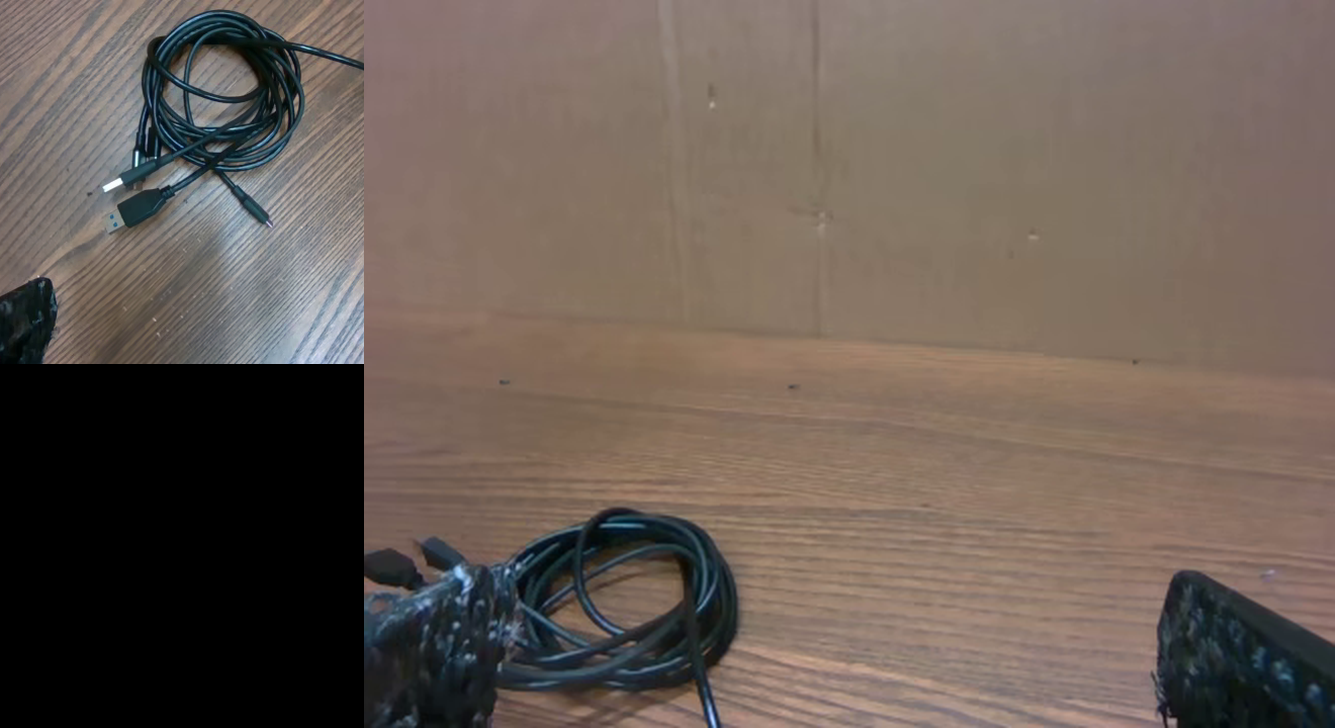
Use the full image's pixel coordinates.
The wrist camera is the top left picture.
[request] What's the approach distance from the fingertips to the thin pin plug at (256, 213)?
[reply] Approx. 14.0 centimeters
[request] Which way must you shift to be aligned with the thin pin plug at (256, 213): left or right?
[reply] Right
